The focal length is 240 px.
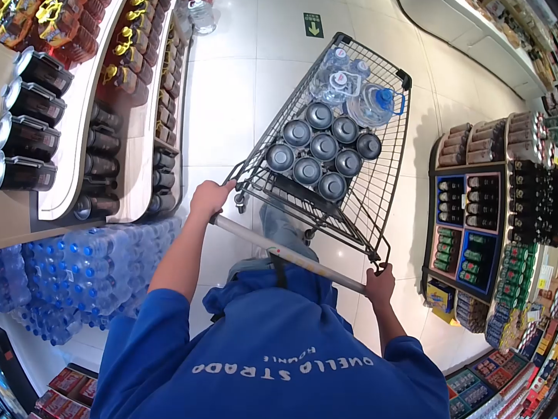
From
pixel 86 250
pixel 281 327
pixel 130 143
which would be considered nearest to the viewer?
pixel 281 327

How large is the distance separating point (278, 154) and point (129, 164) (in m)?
0.672

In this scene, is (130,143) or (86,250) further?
(130,143)

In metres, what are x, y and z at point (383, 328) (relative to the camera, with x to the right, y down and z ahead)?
(0.267, 0.289, 0.496)

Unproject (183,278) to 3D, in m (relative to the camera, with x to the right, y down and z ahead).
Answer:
(-0.163, 0.119, 0.376)

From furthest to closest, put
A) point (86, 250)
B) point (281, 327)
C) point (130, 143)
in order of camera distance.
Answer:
point (130, 143)
point (86, 250)
point (281, 327)

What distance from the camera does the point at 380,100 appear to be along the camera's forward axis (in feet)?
2.316

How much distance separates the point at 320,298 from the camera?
0.583m

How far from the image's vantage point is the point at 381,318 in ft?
1.673

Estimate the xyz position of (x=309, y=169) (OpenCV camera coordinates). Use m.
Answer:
(0.106, -0.134, 0.800)

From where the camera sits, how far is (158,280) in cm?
35.8

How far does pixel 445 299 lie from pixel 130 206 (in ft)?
6.689

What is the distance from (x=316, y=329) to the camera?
333mm

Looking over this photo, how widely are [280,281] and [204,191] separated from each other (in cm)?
29.5

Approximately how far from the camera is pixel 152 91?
891 mm

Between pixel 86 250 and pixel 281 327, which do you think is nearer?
pixel 281 327

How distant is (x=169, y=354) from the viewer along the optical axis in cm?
24.5

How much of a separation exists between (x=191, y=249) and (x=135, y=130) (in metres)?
0.819

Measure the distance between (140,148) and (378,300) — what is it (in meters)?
1.073

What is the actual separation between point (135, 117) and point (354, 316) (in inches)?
74.23

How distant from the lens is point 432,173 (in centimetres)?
153.9

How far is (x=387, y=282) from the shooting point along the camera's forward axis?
0.569 meters
